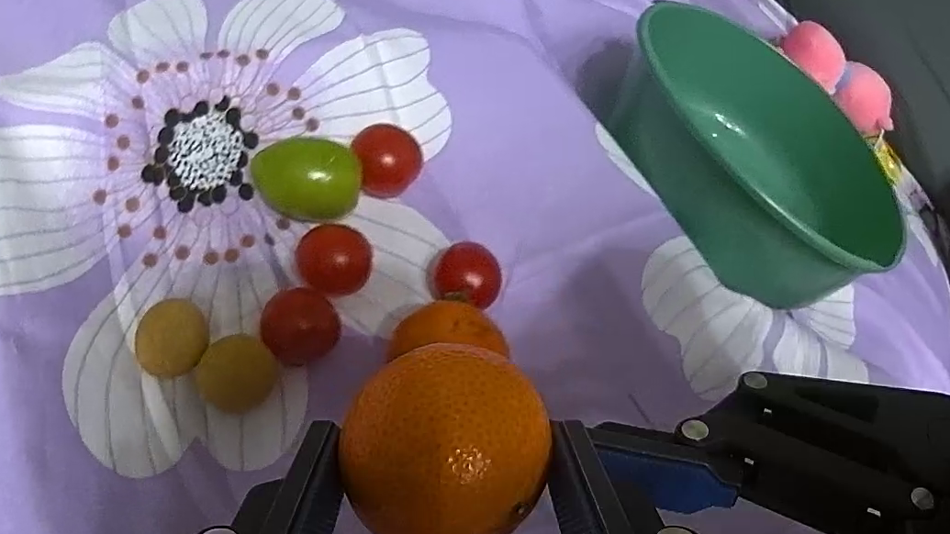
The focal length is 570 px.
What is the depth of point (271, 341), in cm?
18.1
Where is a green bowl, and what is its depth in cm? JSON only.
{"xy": [769, 154], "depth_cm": 36.6}
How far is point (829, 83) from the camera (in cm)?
54.2
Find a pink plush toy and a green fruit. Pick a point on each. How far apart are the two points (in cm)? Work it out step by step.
Pink plush toy: at (810, 47), depth ~ 53.2 cm
Green fruit: at (306, 174), depth ~ 21.0 cm
Offset across the image ~ 54.0 cm
Depth offset = 53.2 - 21.0 = 32.2 cm
Total distance = sqrt(offset across the image**2 + depth offset**2) = sqrt(54.0**2 + 32.2**2) = 62.9 cm
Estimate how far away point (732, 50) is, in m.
0.336
